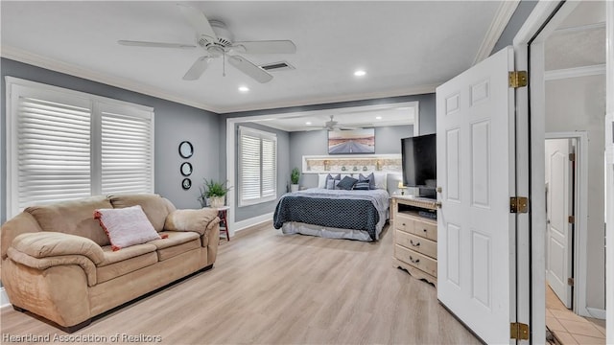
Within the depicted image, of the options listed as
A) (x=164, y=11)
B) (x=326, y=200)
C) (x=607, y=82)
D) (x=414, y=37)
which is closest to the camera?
(x=607, y=82)

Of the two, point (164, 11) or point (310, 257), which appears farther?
point (310, 257)

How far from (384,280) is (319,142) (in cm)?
528

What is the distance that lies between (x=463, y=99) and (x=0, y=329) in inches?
164

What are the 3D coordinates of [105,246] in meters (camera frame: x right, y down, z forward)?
(-2.09, 0.77, 2.96)

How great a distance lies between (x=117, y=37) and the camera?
99.9 inches

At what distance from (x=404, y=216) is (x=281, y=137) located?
506cm

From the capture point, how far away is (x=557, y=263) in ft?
9.29

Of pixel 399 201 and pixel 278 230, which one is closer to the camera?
pixel 399 201

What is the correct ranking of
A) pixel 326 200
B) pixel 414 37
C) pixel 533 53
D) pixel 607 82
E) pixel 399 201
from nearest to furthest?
pixel 607 82, pixel 533 53, pixel 414 37, pixel 399 201, pixel 326 200

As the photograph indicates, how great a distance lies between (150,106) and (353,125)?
189 inches

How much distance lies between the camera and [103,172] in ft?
11.8

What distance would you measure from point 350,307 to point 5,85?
393 centimetres

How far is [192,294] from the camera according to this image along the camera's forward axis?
290 centimetres

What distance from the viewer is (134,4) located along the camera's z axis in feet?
6.64

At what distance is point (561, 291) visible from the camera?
108 inches

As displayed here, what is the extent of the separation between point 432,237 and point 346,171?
4.72 metres

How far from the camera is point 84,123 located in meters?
3.41

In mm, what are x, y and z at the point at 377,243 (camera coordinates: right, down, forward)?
(1184, 1200, 4809)

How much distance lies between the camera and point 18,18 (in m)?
2.21

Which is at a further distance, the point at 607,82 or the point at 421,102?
the point at 421,102

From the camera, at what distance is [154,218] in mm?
3547

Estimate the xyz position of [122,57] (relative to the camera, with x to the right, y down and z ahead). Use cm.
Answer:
(-191, -120, 297)
